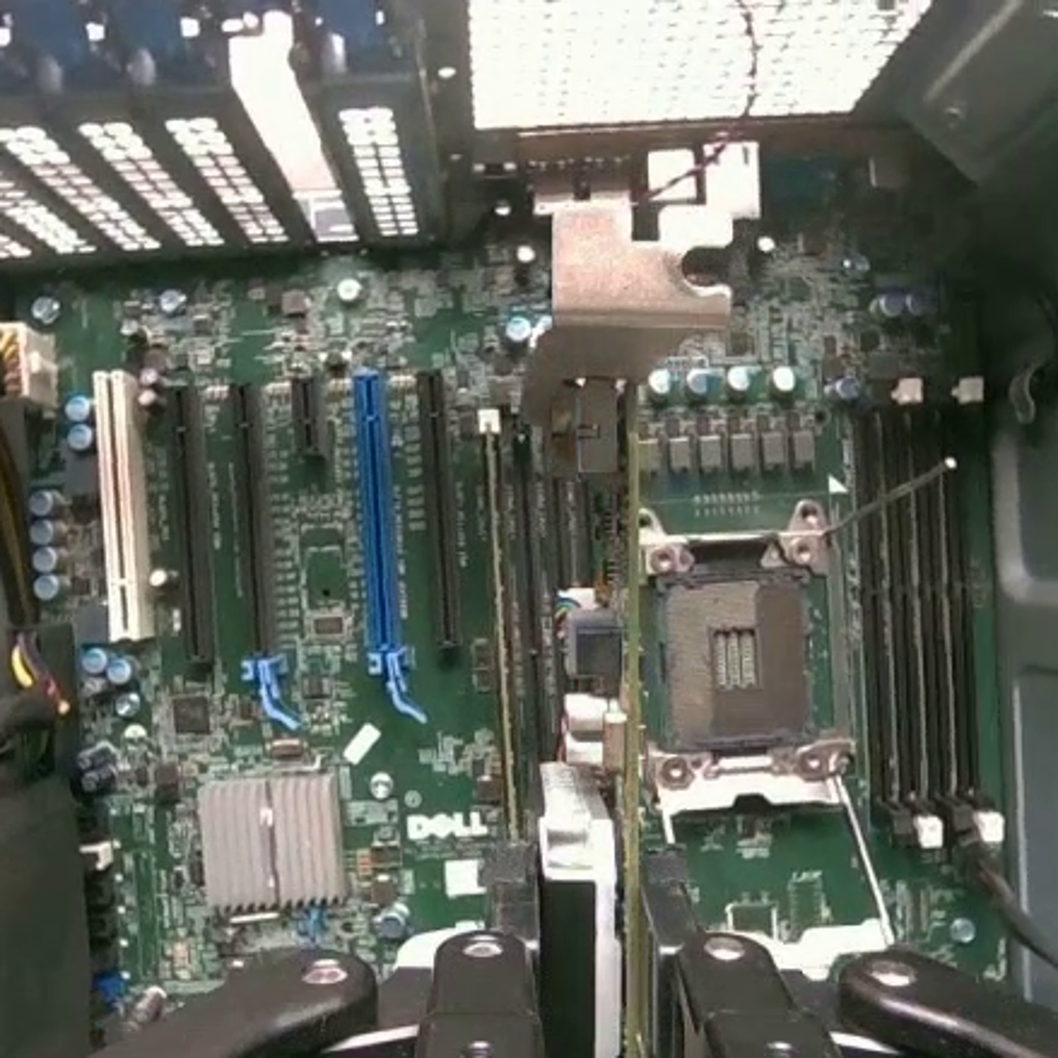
- Could you tell me whether the square CPU socket would fit into a gap 0.08 metres wide? (Y/N)
- Y.
